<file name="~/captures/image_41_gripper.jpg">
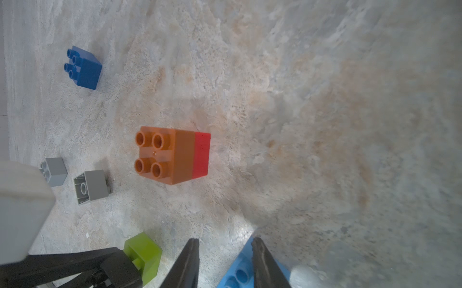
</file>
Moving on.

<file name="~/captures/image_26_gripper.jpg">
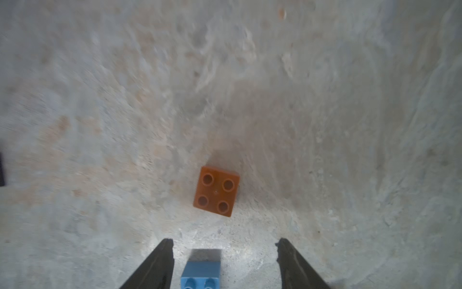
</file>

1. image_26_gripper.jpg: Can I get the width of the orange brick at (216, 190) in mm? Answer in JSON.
{"result_mm": 33}
